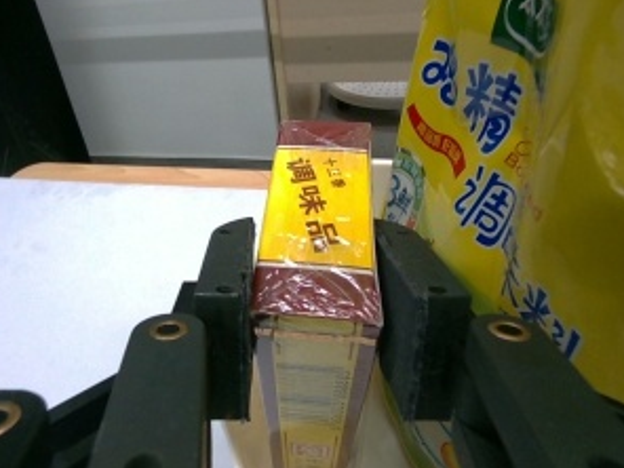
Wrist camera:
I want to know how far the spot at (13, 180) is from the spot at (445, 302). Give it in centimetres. 46.1 cm
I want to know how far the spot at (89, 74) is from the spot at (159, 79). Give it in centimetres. 23.5 cm
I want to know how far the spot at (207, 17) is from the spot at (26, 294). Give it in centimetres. 114.3 cm
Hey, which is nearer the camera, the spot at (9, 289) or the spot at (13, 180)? the spot at (9, 289)
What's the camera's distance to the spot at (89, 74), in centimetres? 137.4 cm
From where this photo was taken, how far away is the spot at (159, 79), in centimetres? 135.7 cm
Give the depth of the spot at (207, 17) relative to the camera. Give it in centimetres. 123.4 cm
